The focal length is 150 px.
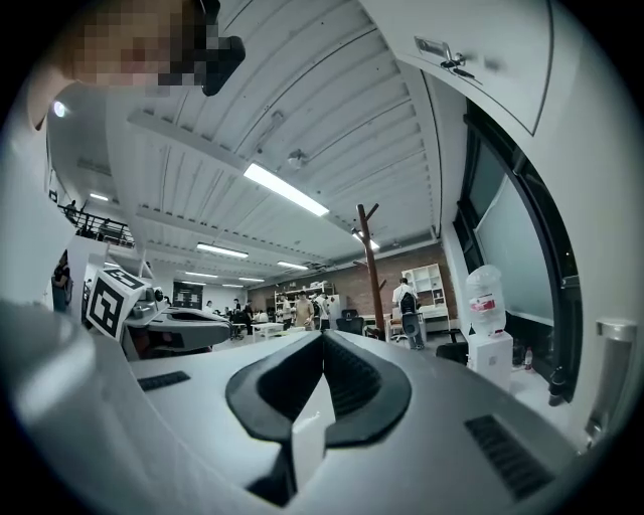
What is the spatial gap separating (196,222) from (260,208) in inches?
61.20

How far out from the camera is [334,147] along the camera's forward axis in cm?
155.1

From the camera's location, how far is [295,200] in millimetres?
1875

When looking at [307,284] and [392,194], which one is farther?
[307,284]

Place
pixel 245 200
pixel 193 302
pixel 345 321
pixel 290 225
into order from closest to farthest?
pixel 245 200, pixel 345 321, pixel 290 225, pixel 193 302

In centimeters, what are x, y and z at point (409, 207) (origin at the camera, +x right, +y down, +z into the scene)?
(176.9, -101.3, 285.1)

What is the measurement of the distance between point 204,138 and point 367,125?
5.781 feet

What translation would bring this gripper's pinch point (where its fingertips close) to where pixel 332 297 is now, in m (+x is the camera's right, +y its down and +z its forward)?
(0.299, 1.357, 5.009)

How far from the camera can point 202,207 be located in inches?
88.16

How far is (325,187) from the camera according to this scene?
2216 mm

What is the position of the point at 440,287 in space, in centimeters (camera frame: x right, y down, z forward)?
(315.8, 84.2, 351.0)

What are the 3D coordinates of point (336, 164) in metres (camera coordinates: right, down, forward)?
(0.162, -1.194, 1.796)

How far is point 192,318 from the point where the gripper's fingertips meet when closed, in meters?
0.198

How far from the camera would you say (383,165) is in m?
1.829

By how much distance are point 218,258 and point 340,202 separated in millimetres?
4252

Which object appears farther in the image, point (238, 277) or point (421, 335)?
point (238, 277)

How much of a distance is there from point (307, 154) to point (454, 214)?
3068 millimetres

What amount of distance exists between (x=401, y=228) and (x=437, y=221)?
92.2cm

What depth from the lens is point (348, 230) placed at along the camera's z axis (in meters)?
3.393

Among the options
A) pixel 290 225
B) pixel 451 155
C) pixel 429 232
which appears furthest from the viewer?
pixel 429 232

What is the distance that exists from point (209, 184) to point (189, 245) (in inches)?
114.71

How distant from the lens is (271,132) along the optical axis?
4.208 feet

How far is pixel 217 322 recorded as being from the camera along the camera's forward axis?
17.7 cm

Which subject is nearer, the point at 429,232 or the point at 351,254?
the point at 429,232

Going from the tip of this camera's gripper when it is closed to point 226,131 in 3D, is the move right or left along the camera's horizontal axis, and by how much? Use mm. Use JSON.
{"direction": "left", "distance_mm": 1003}

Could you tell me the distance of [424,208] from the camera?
2888mm

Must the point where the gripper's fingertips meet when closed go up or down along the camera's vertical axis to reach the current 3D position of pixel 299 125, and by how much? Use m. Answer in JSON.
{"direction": "up", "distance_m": 1.389}
